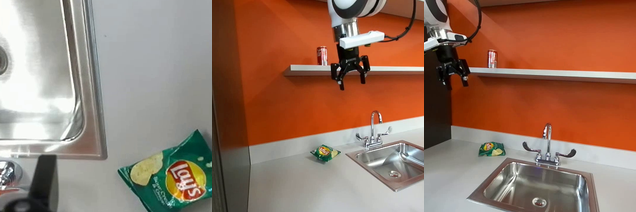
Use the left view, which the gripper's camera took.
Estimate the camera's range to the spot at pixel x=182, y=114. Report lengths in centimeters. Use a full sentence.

The estimated depth of the spot at pixel x=182, y=114 from the camera is 59.1 cm.

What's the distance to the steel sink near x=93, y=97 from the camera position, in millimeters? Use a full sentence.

Along the camera's viewing axis, the steel sink near x=93, y=97 is 596 mm out.

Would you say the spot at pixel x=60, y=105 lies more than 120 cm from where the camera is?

No.

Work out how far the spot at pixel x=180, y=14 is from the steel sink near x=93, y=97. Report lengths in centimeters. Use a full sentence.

A straight line from the spot at pixel x=180, y=14 to the steel sink near x=93, y=97 would be 17.7 cm long.

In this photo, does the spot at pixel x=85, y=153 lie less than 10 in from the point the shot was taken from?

No.

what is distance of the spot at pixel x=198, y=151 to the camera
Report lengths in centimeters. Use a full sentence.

The z-distance from the camera to the spot at pixel x=198, y=151 is 59.8 cm.

